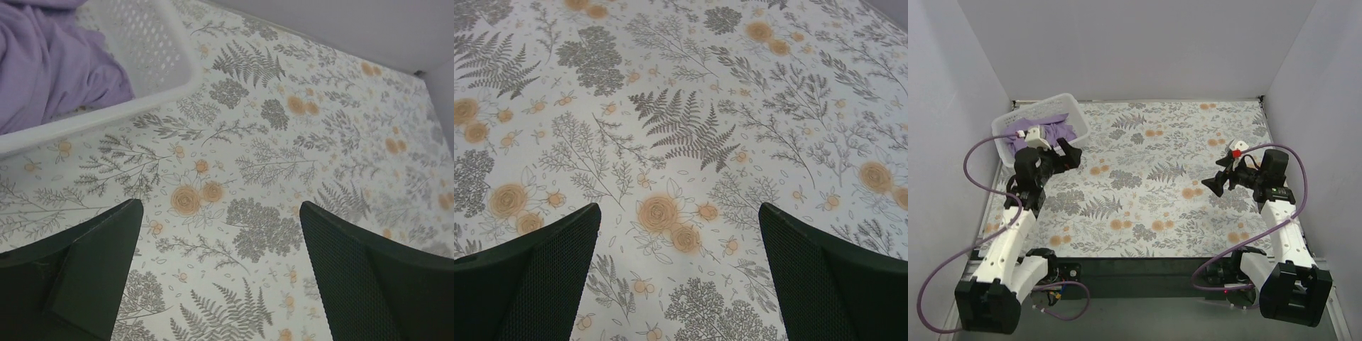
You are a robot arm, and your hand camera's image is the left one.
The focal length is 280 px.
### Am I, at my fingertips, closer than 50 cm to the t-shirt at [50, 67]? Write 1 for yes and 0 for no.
1

